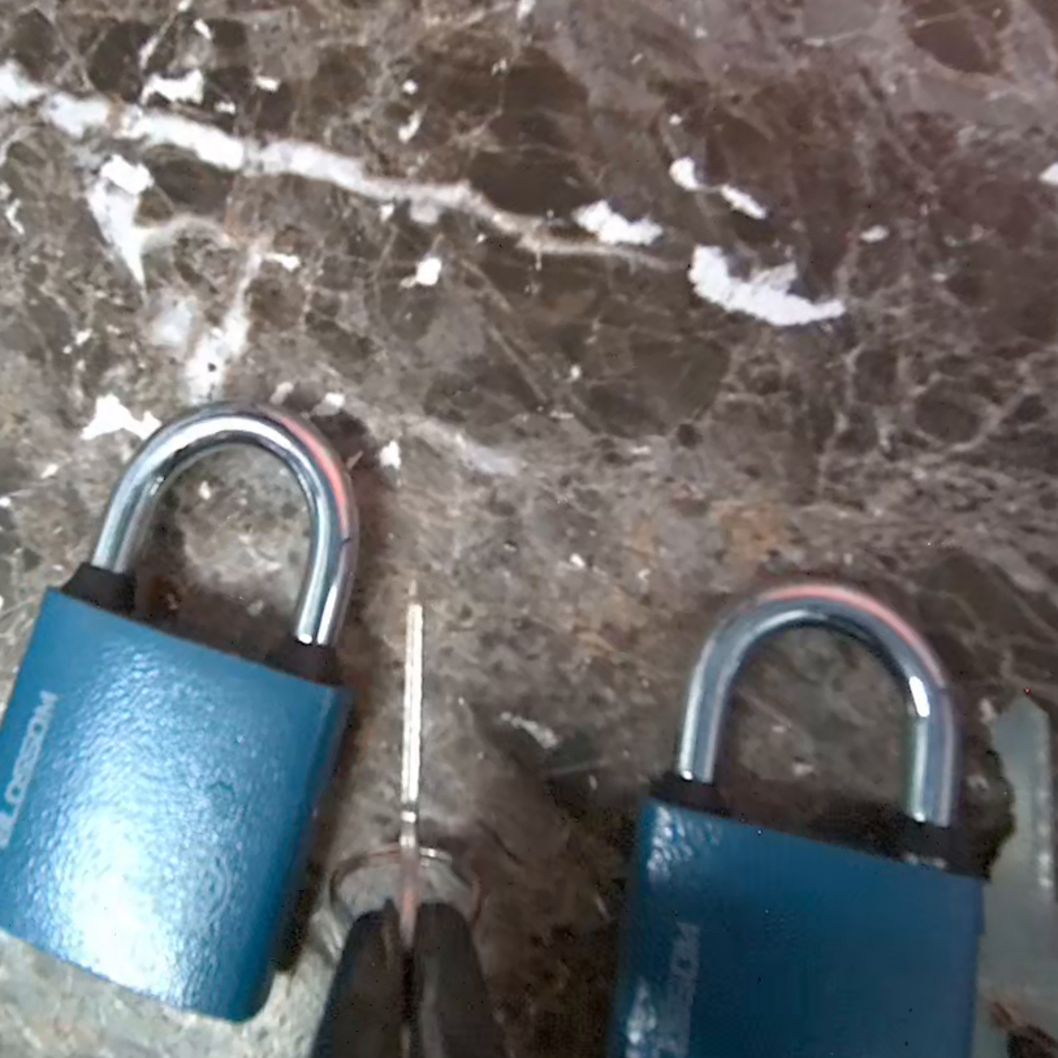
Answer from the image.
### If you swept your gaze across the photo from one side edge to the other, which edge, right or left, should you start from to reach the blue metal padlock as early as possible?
left

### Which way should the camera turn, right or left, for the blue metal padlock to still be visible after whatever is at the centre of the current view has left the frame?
left

